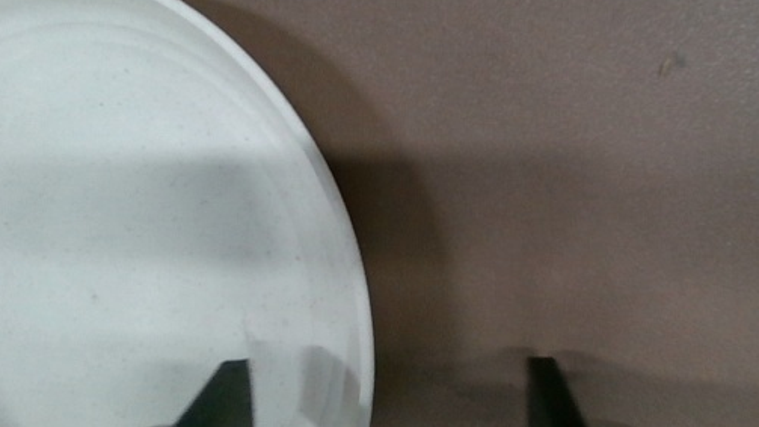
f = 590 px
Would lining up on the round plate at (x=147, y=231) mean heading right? no
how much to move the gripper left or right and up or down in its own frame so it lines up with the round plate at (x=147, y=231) 2.9 inches left and 1.5 inches up
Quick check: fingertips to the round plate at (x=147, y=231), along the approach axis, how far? 0.6 inches
